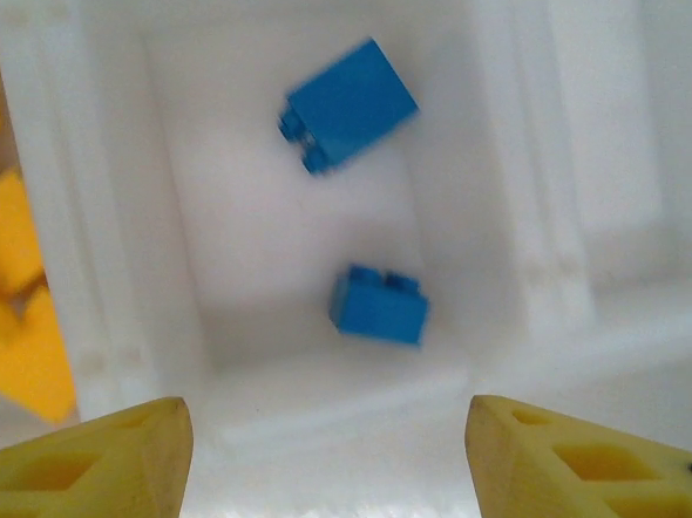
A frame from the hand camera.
<question>Would it be false to say the small blue four-stud plastic brick located at (358, 100) is to the right of the yellow-orange brick located at (29, 372) from the camera's view?</question>
<answer>No</answer>
<question>Is the x-value of the yellow-orange brick located at (29, 372) larger than that of the small blue four-stud plastic brick located at (358, 100) in the image?</question>
<answer>No</answer>
<question>Cutting away the image from the top down, is the small blue four-stud plastic brick located at (358, 100) gone before the yellow-orange brick located at (29, 372)?</question>
<answer>Yes</answer>
